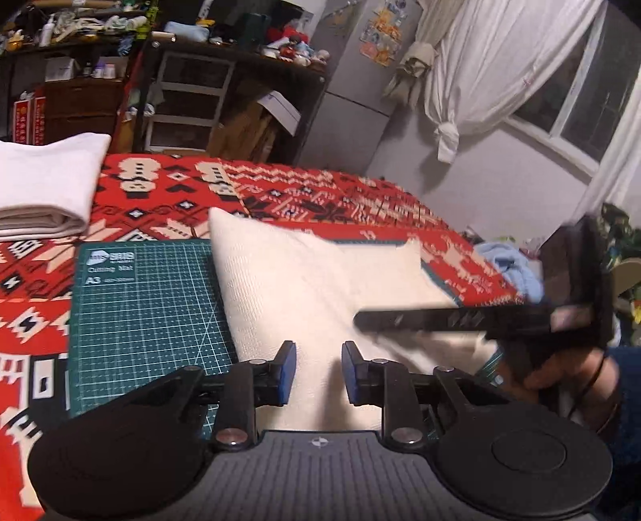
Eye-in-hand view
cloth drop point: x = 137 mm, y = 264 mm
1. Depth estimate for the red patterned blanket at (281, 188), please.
47.5 centimeters
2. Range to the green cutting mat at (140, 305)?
20.4 centimeters
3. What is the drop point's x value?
The x value is 137 mm.
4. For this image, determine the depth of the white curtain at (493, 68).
102.5 centimeters
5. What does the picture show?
A gripper faces a cream cloth on a green cutting mat, which lies on a red patterned cover, while a hand holds a black device on the right.
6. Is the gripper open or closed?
It is open.
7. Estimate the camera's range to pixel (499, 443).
5.1 centimeters
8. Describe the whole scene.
A cream cloth lies over a green gridded mat on a surface covered in red patterned fabric, with a folded white cloth to the left. A person's hand holds a black device on the right. Behind are cluttered shelves, a gray cabinet or fridge, and a window with white curtains.
